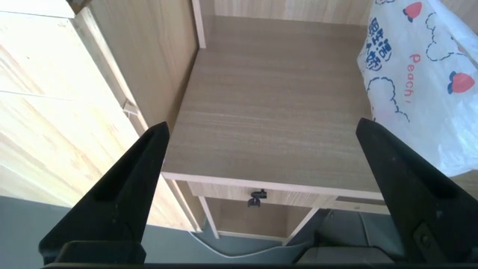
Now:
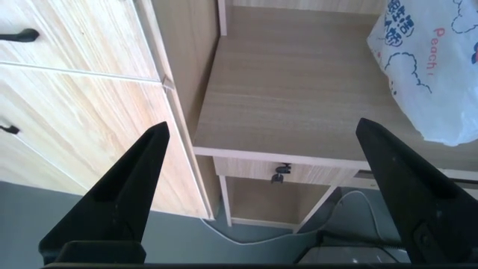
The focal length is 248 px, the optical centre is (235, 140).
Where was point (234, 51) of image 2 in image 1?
[212, 66]
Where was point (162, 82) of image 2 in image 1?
[122, 107]
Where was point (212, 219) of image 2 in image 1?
[199, 231]
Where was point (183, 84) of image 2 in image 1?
[151, 104]
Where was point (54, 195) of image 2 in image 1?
[37, 206]
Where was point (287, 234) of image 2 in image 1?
[276, 246]
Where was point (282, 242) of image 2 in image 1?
[271, 256]
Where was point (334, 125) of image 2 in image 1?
[314, 147]
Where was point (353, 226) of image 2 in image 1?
[344, 238]
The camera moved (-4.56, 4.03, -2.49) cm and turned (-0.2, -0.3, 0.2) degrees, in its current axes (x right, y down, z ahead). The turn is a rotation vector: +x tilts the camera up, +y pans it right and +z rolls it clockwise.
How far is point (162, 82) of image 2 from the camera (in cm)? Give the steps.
In image 1: (122, 107)
Lens distortion: small
Corrected for the turn = (122, 107) rotated by (0.2, 0.3, -0.2) degrees = (123, 107)
Parallax in x = 123 − 162 = -39 px
Pixels from centre = 123 − 235 = -112 px
Depth = (focal length × move right − pixels from centre × move ahead) ÷ parallax = (248 × (-4.56) − (-112) × (-2.49)) ÷ (-39) = (-1130.88 − 278.88) ÷ (-39) = -1409.76 ÷ (-39) = 36.1 cm
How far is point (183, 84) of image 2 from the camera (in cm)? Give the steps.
In image 1: (151, 104)
Lens distortion: small
Corrected for the turn = (151, 104) rotated by (0.2, 0.3, -0.2) degrees = (152, 103)
Parallax in x = 152 − 183 = -31 px
Pixels from centre = 152 − 235 = -83 px
Depth = (focal length × move right − pixels from centre × move ahead) ÷ parallax = (248 × (-4.56) − (-83) × (-2.49)) ÷ (-31) = (-1130.88 − 206.67) ÷ (-31) = -1337.55 ÷ (-31) = 43.1 cm
